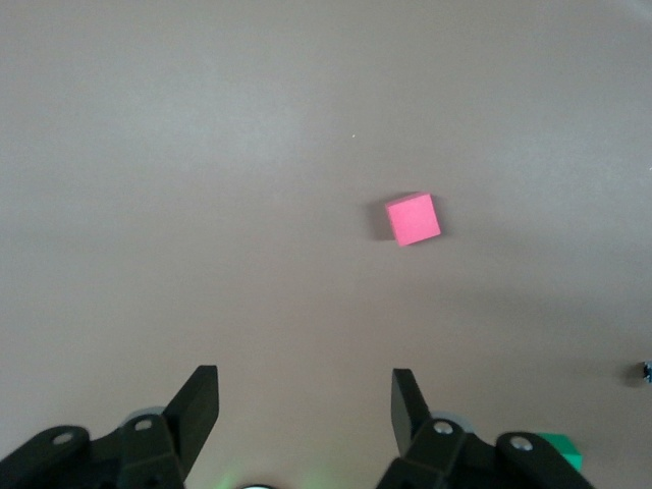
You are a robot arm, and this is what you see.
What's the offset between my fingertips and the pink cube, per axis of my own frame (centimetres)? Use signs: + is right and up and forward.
12.6, 7.0, 39.0

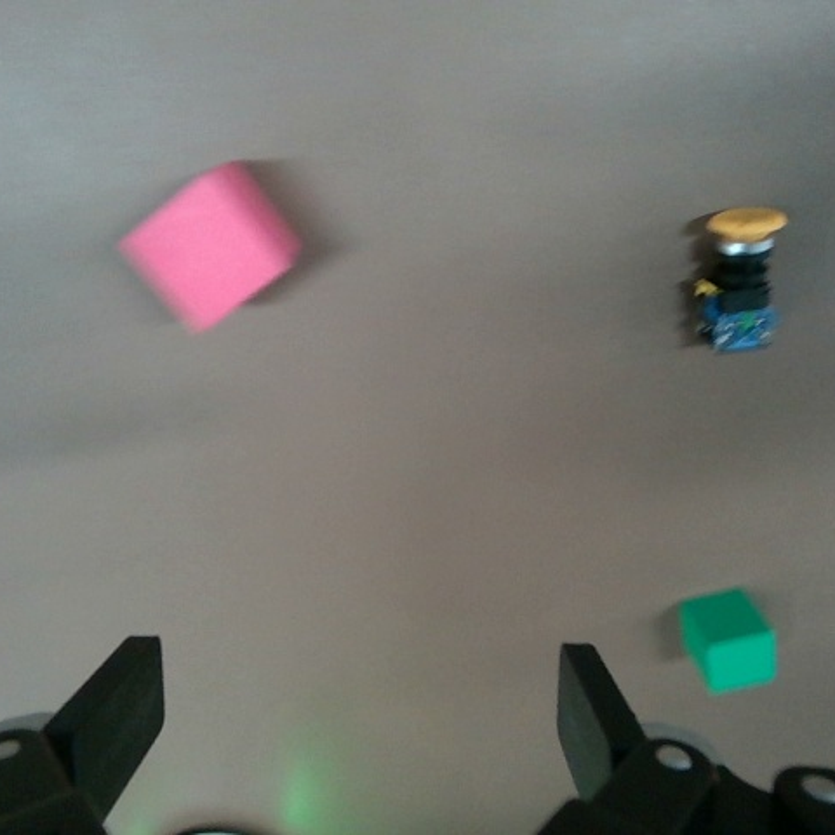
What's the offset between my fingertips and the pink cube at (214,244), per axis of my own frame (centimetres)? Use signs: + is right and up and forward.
-8.4, 13.7, 18.3

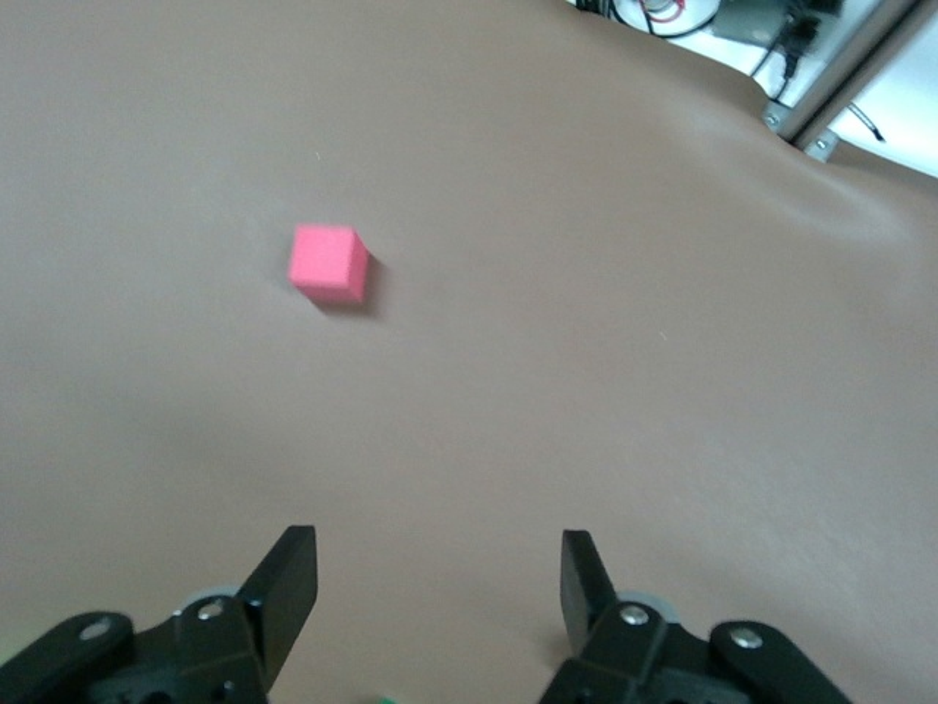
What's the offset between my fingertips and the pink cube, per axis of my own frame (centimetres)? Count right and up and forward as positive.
-13.1, 12.8, 40.8

